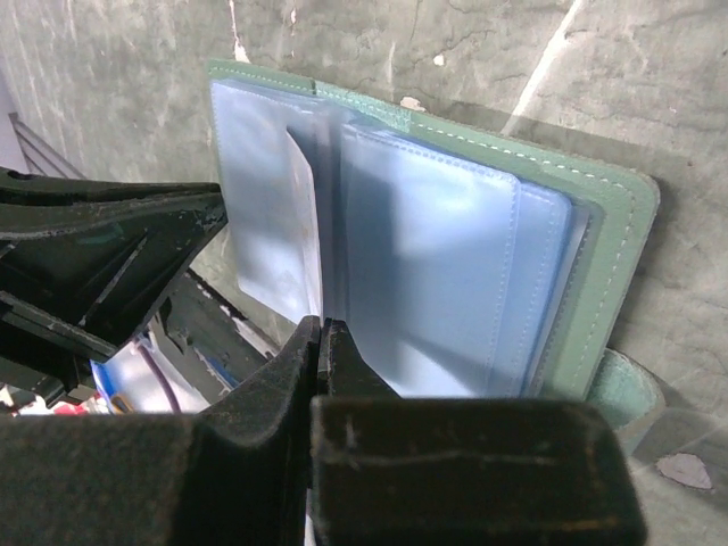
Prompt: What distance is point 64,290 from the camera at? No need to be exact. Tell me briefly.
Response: It's roughly 19 cm from the lens.

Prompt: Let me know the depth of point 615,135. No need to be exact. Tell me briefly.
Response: Estimated at 10 cm.

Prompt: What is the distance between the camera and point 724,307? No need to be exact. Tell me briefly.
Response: Maybe 9 cm.

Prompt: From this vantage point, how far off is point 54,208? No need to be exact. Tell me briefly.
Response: Roughly 18 cm.

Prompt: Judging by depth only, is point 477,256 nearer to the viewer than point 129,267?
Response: yep

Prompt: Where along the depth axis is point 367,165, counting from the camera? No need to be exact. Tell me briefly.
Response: Close to 14 cm.

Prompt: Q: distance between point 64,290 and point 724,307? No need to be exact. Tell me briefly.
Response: approx 21 cm

